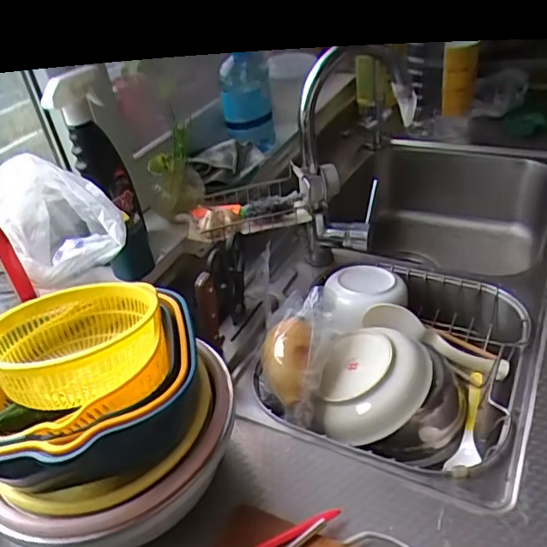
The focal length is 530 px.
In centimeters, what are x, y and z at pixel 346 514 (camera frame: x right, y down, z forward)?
(7.2, 23.6, 51.6)

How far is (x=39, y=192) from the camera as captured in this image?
2.284 feet

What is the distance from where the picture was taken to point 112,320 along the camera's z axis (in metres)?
0.560

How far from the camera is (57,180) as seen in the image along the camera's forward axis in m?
0.654

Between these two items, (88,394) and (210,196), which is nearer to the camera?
(88,394)

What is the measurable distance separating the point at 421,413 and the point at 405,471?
9.2 cm

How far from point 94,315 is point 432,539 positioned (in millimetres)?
401

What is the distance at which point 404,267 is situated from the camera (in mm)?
854

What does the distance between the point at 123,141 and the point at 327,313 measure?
39.7cm

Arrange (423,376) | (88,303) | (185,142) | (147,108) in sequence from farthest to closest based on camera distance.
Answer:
(147,108) → (185,142) → (423,376) → (88,303)

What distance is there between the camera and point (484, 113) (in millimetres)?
1260

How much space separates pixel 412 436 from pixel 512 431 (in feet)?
0.362

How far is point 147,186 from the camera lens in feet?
2.747

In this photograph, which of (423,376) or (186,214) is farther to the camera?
(186,214)

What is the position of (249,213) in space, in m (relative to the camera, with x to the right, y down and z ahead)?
(-0.037, -0.089, 0.793)

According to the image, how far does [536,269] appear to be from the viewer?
2.930 ft

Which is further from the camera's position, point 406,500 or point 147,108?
point 147,108

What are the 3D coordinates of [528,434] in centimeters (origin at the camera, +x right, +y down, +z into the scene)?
(27.7, 17.5, 57.4)

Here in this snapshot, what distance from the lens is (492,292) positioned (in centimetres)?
79.3

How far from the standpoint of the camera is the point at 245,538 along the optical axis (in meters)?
0.496

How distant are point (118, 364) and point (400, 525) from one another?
0.311 m

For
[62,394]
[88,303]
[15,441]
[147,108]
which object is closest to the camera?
[15,441]

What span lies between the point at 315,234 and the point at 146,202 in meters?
0.278
